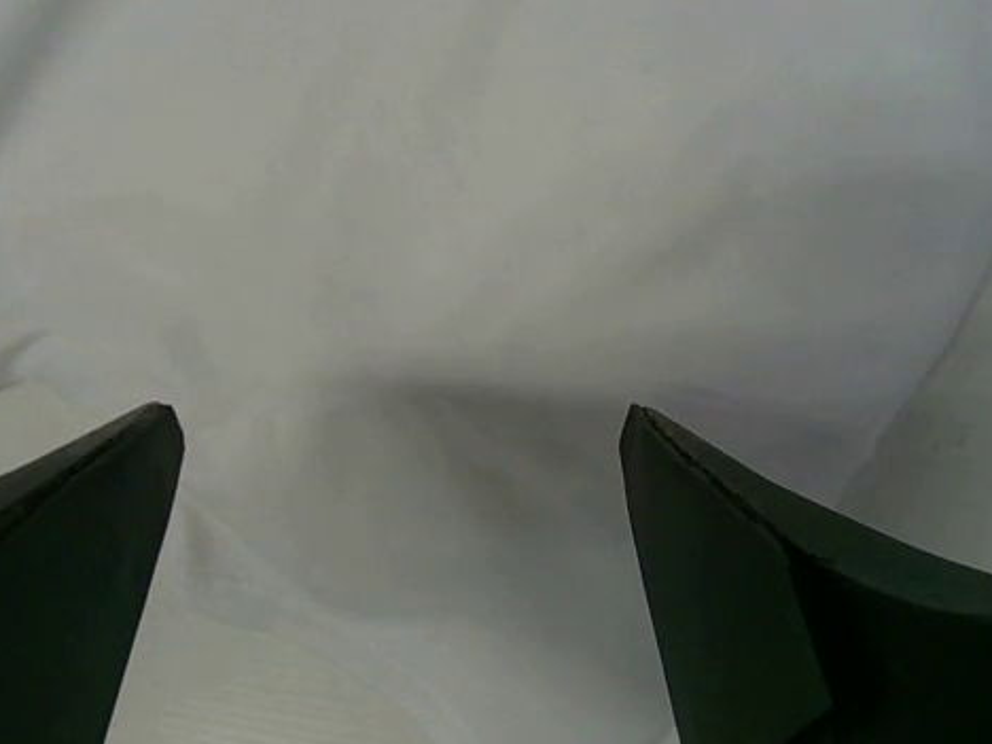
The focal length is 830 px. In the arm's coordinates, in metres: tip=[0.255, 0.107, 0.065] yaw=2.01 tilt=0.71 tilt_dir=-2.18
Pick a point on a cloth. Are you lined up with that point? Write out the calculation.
Cloth: pixel (399, 145)
Spot straight below the gripper: (499, 342)
Gap right in the image ≈ -0.025 m
Gap up in the image ≈ 0.045 m
Image right, in the arm's axes = (cos(yaw), sin(yaw)) = (cos(2.01), sin(2.01)) = (-0.425, 0.905)
Image up, in the arm's axes = (-sin(yaw), cos(yaw)) = (-0.905, -0.425)
Move = gap right × image right + gap up × image up = -0.025 × (-0.425, 0.905) + 0.045 × (-0.905, -0.425) = (-0.030, -0.042) m
New position = tip + move = (0.255, 0.107) + (-0.030, -0.042) = (0.225, 0.065) m
Distance to move = √((-0.030)² + (-0.042)²) = 0.052 m
Lined up (within 0.02 m)? 0.052 ≥ 0.02, so no
